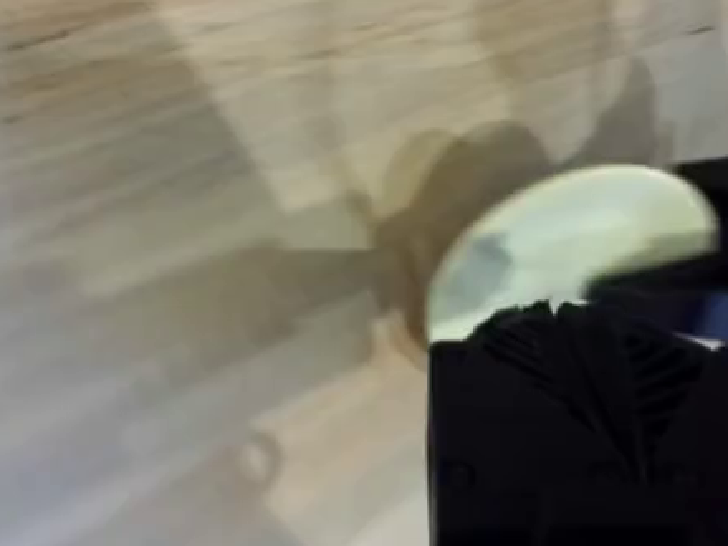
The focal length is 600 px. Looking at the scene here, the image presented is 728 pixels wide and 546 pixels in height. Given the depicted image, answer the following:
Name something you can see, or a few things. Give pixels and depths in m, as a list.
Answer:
- plate [563,240]: 0.217 m

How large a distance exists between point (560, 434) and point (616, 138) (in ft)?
0.698

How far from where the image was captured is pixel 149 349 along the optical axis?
18.1cm

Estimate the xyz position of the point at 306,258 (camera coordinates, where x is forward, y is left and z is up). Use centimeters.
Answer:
(20.4, 1.9, 0.5)

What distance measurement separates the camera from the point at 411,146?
0.214 meters

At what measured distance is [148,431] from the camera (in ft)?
0.627

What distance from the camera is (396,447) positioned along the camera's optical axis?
0.271 meters

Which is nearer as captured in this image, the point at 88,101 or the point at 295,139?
the point at 88,101

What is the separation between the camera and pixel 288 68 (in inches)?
6.85

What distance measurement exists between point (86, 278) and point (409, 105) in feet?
0.374

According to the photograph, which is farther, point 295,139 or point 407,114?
point 407,114

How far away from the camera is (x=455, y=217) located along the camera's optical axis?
0.797 feet

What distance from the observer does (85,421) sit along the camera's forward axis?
6.99 inches

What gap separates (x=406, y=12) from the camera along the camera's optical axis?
19.2cm

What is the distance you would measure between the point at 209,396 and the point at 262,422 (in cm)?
2.6

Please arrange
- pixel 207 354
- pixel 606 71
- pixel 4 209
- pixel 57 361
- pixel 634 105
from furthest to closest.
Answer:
pixel 634 105 → pixel 606 71 → pixel 207 354 → pixel 57 361 → pixel 4 209

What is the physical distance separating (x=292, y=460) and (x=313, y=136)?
124 mm

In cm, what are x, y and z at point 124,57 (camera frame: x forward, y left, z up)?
(14.7, 5.6, 5.1)
